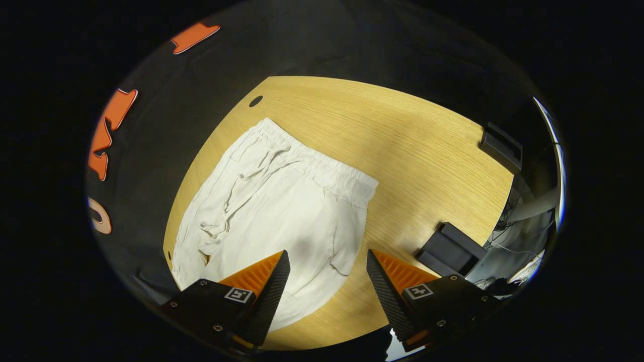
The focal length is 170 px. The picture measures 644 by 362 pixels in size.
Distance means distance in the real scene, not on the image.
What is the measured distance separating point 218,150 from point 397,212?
1.510 ft

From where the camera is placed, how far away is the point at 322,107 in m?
0.274

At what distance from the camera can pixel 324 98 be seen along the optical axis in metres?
0.283

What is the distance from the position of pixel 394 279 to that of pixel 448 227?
95mm

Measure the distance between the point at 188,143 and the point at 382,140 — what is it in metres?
0.602

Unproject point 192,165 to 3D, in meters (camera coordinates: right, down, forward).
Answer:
(-0.477, -0.082, 0.444)

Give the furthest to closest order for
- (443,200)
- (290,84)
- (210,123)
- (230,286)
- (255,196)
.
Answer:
(210,123) > (290,84) > (255,196) > (443,200) > (230,286)

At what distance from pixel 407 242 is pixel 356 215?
2.77 inches

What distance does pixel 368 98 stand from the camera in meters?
0.243

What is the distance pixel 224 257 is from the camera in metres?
0.230

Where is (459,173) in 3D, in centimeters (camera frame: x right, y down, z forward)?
(17.2, -1.6, 15.0)

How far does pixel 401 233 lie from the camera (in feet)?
0.525

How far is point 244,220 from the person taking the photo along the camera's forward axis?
24.0cm

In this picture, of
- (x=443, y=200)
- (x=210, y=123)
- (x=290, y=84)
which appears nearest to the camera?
(x=443, y=200)

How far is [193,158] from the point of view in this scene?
452mm

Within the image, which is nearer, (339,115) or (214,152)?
(339,115)

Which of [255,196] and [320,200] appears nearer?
[320,200]

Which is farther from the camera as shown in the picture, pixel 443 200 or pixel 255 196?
pixel 255 196

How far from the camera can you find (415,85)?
1.442 feet

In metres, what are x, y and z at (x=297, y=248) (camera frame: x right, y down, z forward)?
(-0.033, 0.093, 0.192)

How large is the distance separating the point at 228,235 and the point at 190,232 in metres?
0.203

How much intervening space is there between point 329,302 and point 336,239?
0.338ft

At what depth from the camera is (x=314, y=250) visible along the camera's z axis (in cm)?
18.4
